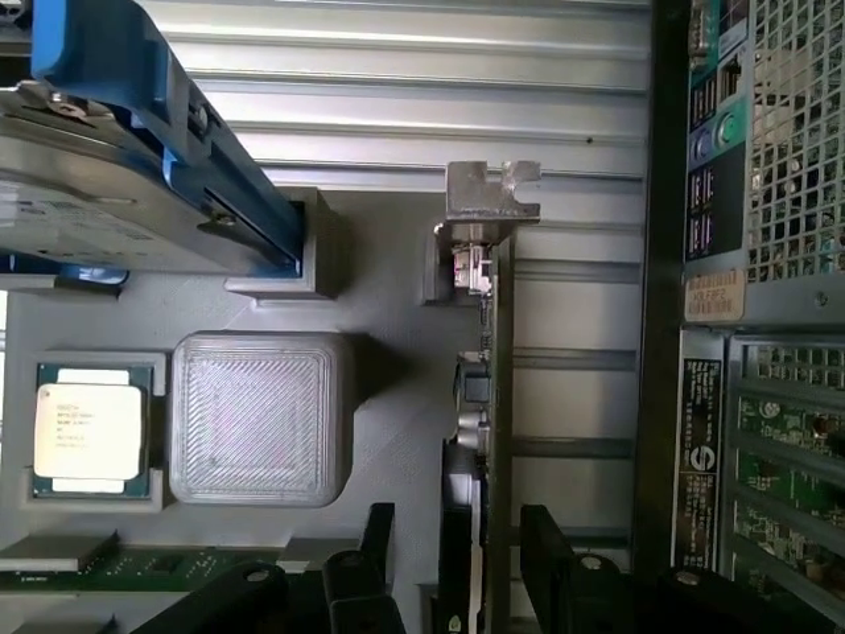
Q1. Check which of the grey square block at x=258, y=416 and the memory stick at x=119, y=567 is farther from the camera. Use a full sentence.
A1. From the camera's viewpoint, the farther of the grey square block at x=258, y=416 and the memory stick at x=119, y=567 is the memory stick.

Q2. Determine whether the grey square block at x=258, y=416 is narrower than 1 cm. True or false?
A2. false

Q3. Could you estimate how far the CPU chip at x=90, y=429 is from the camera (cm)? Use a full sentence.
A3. From the lens, the CPU chip at x=90, y=429 is about 20.2 cm away.

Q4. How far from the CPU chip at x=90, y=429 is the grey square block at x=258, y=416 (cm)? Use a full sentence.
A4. The grey square block at x=258, y=416 and the CPU chip at x=90, y=429 sit about 16.2 cm from each other.

